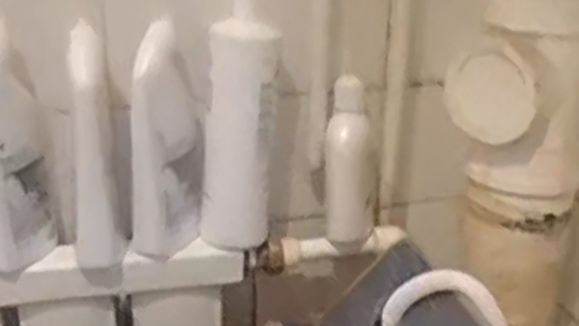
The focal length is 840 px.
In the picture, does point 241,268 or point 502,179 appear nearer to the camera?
point 502,179

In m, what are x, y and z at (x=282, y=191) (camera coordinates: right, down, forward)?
(-0.009, 0.035, 1.023)

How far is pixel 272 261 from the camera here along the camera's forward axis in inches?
36.32

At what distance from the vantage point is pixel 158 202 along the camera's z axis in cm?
87.2

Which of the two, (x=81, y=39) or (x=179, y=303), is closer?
(x=81, y=39)

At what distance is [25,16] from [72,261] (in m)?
0.253

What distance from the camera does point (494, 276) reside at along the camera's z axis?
0.880 meters

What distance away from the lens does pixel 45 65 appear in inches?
34.41

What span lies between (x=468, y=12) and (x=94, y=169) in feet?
1.510

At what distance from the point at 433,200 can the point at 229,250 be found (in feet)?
0.967

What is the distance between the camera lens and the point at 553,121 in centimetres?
81.1

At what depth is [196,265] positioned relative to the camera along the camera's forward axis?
91.3 cm

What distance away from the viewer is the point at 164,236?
0.896m

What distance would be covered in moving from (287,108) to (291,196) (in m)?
0.116

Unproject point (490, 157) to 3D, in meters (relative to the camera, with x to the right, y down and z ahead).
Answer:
(0.201, -0.005, 0.833)

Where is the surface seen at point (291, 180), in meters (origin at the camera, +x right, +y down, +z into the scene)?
(0.003, 0.021, 1.023)

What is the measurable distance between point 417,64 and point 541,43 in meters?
0.218

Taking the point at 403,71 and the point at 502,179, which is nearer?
the point at 502,179

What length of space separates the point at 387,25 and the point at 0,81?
40.7 cm

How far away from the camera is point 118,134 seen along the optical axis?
83.9 centimetres

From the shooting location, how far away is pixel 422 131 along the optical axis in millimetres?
1010
